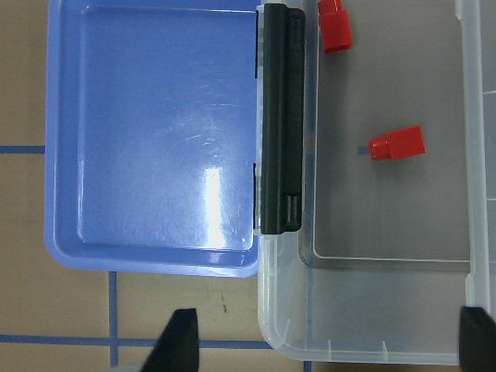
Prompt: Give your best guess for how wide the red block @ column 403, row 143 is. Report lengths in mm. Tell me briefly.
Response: Looks like 31 mm.

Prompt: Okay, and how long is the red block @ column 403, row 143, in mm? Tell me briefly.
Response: About 58 mm.

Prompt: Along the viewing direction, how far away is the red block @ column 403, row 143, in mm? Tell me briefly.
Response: Around 465 mm.

